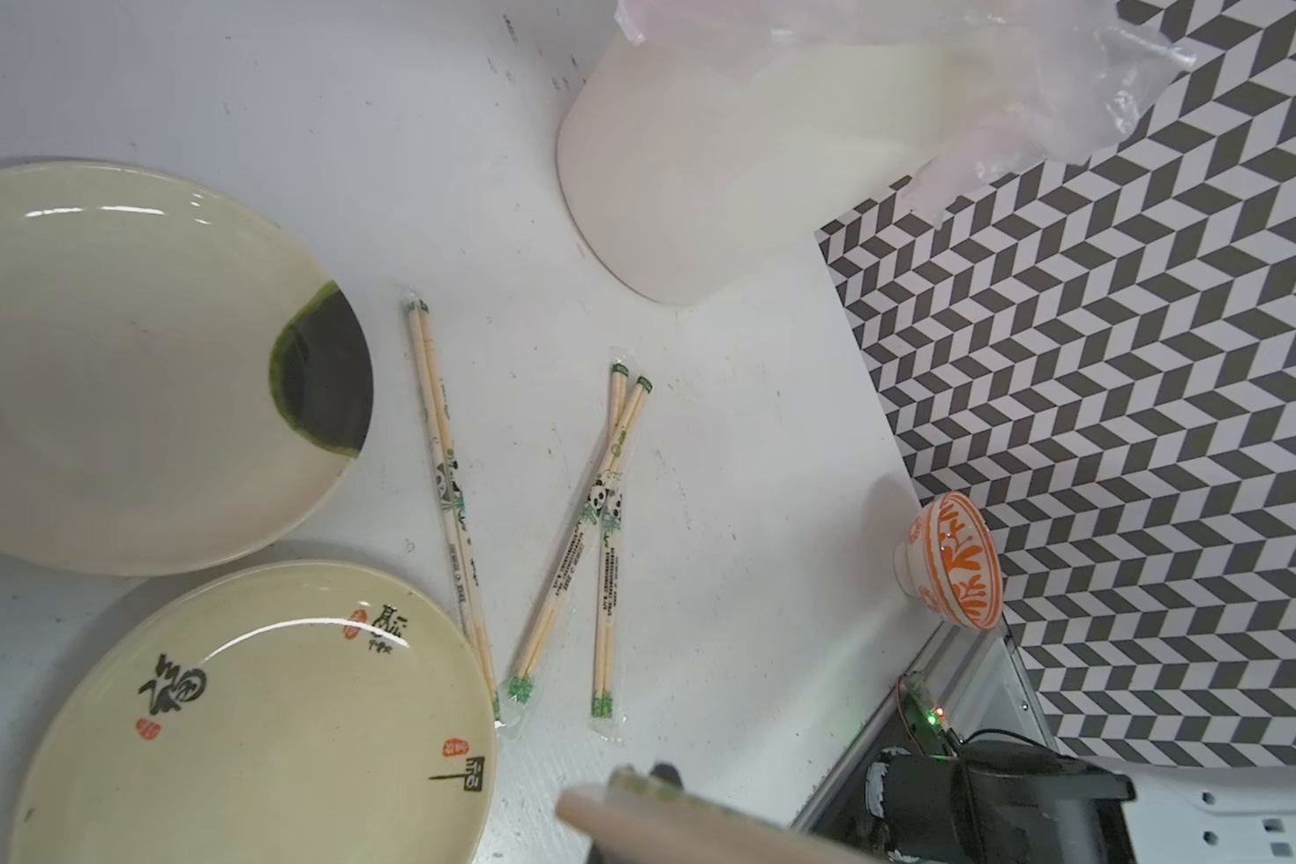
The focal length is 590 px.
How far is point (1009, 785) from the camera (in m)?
0.326
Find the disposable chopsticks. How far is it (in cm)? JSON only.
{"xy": [769, 854], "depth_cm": 6.8}
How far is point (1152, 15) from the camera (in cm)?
44.0
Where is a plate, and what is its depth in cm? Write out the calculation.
Location: (83, 430)
Edges: (58, 569), (143, 169)
Span in the image = √((143 - 58)² + (569 - 169)²) = 409 px
Real span ≈ 15.6 cm
Distance = focal length · real span / span in the image = 590 · 15.6 / 409 = 22.5 cm
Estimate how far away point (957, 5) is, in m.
0.213
